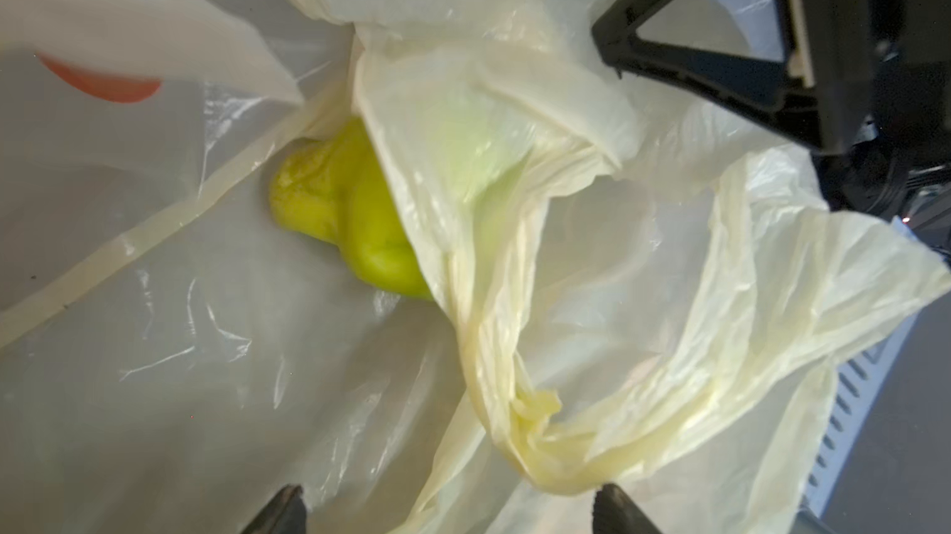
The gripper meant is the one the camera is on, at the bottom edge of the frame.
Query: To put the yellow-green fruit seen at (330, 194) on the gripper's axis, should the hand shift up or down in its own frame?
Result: up
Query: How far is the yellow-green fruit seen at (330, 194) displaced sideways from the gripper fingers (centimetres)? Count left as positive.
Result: +4.2
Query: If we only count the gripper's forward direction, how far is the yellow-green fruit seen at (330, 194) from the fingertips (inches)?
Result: 3.3
